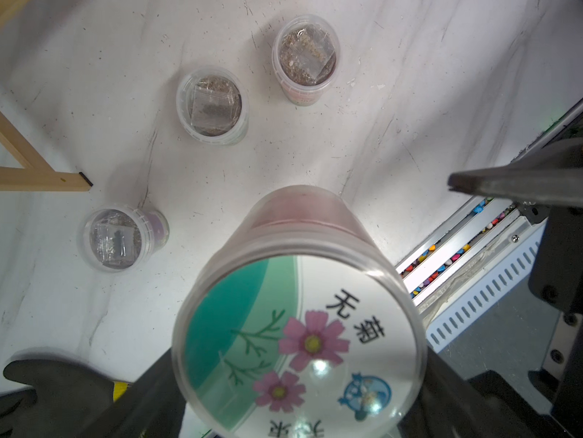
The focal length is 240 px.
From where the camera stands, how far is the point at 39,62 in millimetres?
298

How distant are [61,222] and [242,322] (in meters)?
0.360

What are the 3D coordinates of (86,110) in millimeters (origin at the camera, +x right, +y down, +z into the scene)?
(-245, -122, 304)

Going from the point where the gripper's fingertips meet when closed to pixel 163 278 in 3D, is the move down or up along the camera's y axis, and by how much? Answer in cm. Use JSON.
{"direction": "down", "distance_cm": 2.2}

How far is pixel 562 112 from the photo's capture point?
0.312 metres

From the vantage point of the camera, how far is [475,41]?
30.2cm

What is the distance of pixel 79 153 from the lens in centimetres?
30.8

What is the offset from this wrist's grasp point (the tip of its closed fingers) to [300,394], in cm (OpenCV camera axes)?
(-0.1, 0.5, -1.3)

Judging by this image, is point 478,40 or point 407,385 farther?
point 478,40

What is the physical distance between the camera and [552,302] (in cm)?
11.0

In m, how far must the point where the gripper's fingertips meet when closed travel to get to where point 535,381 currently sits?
0.134

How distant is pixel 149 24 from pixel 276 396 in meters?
0.381

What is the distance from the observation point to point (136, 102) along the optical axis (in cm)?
30.4

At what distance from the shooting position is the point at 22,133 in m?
0.305

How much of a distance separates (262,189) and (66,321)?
0.973 feet

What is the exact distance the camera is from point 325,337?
3.00 inches

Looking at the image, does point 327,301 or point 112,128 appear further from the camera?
point 112,128

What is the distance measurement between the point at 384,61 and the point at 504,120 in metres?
0.177

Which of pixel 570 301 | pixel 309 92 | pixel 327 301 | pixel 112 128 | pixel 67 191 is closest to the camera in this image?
pixel 327 301

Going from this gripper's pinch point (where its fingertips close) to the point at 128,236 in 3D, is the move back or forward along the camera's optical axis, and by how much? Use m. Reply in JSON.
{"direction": "forward", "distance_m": 0.163}

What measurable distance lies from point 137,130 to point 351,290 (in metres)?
0.334

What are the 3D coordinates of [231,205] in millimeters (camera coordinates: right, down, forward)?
(-75, -16, 316)

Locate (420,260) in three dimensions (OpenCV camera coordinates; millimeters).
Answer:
(176, 53, 328)

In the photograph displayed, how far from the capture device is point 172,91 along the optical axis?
0.994 ft

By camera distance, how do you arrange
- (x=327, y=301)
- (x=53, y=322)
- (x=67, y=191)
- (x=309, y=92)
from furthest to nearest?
(x=53, y=322), (x=67, y=191), (x=309, y=92), (x=327, y=301)

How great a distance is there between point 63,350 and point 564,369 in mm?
484

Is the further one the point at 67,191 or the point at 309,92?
the point at 67,191
